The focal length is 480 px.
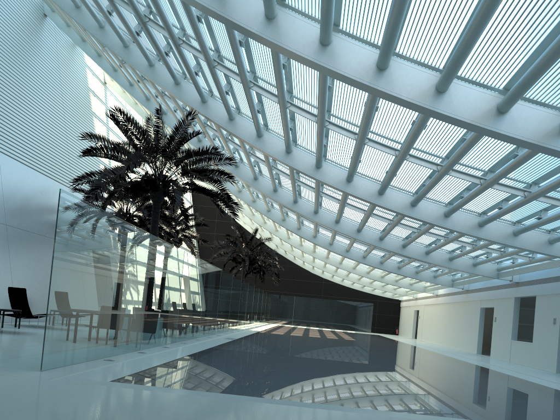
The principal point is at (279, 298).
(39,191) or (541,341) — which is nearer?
(541,341)

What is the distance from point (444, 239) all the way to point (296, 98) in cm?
811

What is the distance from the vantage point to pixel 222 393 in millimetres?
6677

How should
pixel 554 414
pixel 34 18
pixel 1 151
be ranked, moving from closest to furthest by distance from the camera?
pixel 554 414 < pixel 1 151 < pixel 34 18

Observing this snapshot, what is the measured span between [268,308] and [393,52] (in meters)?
34.8

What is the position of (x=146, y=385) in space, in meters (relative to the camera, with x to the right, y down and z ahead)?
(-1.88, 1.22, 6.70)

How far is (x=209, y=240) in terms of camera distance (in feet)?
148

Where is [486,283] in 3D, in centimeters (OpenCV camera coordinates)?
(971, -71, 2242)

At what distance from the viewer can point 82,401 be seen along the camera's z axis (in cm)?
520

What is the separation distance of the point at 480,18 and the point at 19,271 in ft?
52.1

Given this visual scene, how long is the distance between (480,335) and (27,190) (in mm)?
20571

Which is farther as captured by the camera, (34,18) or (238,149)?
(34,18)

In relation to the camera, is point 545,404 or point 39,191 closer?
point 545,404

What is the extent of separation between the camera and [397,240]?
759 inches

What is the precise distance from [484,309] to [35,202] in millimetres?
20149

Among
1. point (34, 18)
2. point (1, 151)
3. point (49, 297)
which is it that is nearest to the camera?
point (49, 297)

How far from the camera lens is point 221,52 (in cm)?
1062

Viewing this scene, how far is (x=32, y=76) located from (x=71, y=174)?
4.01m

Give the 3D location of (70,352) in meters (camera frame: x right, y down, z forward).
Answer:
(-3.34, 0.86, 7.62)

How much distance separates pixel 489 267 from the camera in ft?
62.4

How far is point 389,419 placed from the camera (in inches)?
227

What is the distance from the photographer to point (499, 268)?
18745 millimetres

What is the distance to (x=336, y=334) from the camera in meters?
31.9
